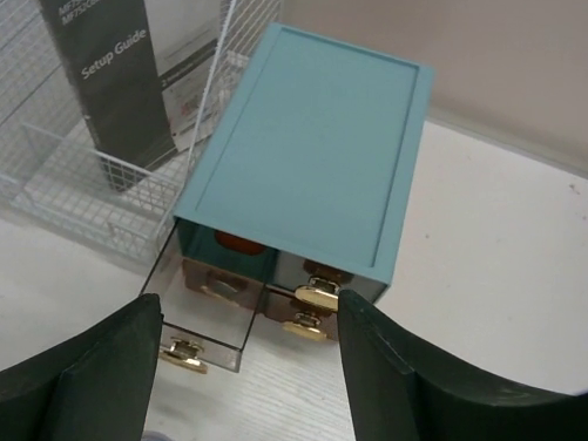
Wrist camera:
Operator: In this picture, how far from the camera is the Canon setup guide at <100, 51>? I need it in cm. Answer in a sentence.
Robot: Relative to the camera, the Canon setup guide at <100, 51> sits at a depth of 36.9 centimeters.
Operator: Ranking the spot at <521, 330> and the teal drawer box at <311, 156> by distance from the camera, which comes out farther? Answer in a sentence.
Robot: When the spot at <521, 330> and the teal drawer box at <311, 156> are compared by camera distance, the farther is the spot at <521, 330>.
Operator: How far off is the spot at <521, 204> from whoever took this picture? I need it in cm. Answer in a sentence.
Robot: The range from the camera to the spot at <521, 204> is 56.4 centimeters.
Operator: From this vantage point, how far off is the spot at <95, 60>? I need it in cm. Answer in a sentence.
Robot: The spot at <95, 60> is at a depth of 36.9 centimeters.
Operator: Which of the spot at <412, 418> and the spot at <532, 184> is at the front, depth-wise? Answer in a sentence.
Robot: Between the spot at <532, 184> and the spot at <412, 418>, the nearer to the camera turns out to be the spot at <412, 418>.
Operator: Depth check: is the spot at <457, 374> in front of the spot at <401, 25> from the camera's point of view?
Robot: yep
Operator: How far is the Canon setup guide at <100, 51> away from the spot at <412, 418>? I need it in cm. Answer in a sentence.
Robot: As the crow flies, the Canon setup guide at <100, 51> to the spot at <412, 418> is 38.2 centimeters.
